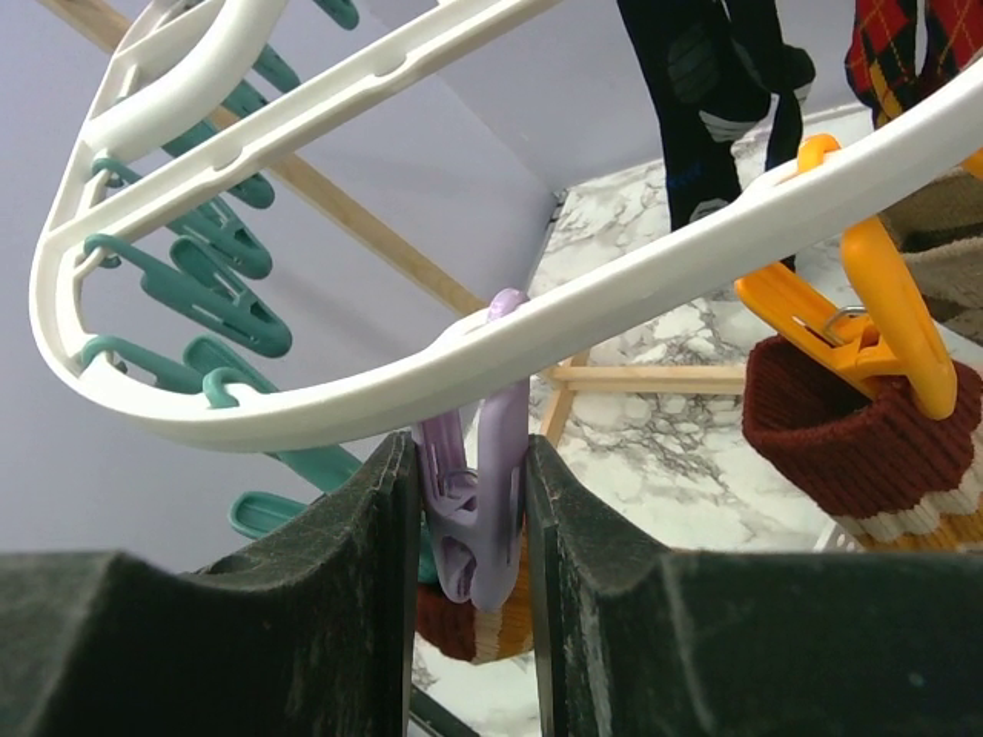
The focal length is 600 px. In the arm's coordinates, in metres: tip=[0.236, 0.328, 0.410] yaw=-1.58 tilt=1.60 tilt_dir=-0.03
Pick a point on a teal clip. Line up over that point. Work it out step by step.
Teal clip: pixel (200, 290)
Where the gripper would land: (920, 722)
Offset right in the picture ≈ -0.086 m
Offset up in the picture ≈ 0.083 m
Picture right, in the arm's axes = (cos(yaw), sin(yaw)) = (cos(-1.58), sin(-1.58)) = (-0.009, -1.000)
Picture up, in the arm's axes = (-sin(yaw), cos(yaw)) = (1.000, -0.009)
Move = offset right · picture right + offset up · picture up = -0.086 · (-0.009, -1.000) + 0.083 · (1.000, -0.009) = (0.084, 0.085) m
New position = tip + move = (0.236, 0.328) + (0.084, 0.085) = (0.320, 0.413) m
Length of the move = √(0.084² + 0.085²) = 0.120 m
Already lined up (within 0.02 m)? 0.120 ≥ 0.02, so no
